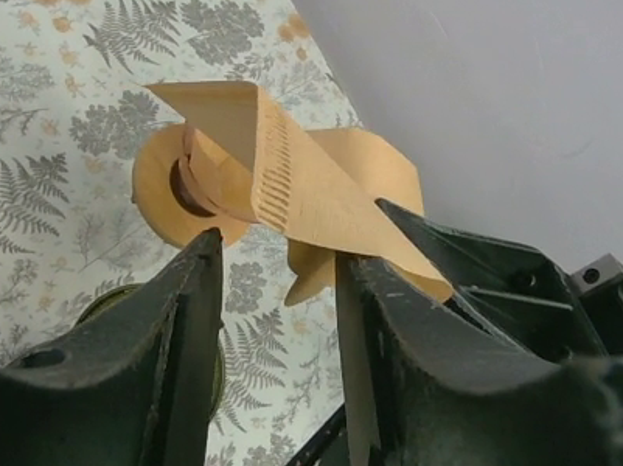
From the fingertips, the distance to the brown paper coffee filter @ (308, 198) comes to 18 mm.
